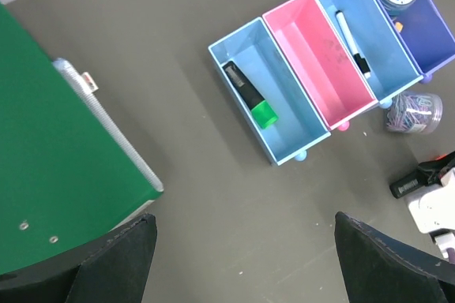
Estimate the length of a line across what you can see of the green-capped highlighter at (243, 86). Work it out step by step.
Real size ≈ 10.5 cm
Opposite edges: (227, 63), (270, 124)
Size in pixels = √((270 - 227)² + (124 - 63)²) = 75 px
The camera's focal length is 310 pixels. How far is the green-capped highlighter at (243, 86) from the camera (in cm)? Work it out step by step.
Depth = focal length × real size / size in pixels = 310 × 10.5 / 75 = 43.4 cm
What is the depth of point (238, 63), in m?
0.44
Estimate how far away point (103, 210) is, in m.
0.34
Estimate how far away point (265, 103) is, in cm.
42.7
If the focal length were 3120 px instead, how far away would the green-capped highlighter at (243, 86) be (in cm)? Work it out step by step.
Depth = focal length × real size / size in pixels = 3120 × 10.5 / 75 = 436.8 cm
